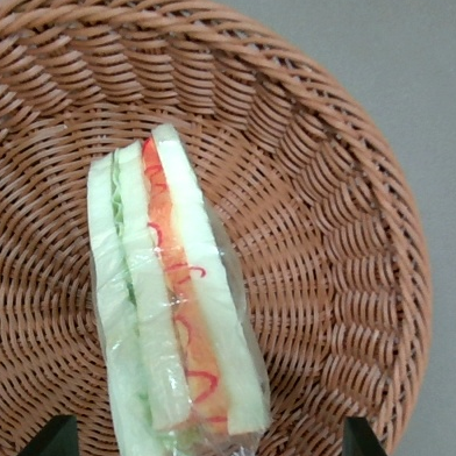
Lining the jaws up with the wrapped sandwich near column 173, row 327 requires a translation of 1.3cm to the left and 3.7cm up.
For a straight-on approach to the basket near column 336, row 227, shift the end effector 6.0cm to the right and 6.6cm up.
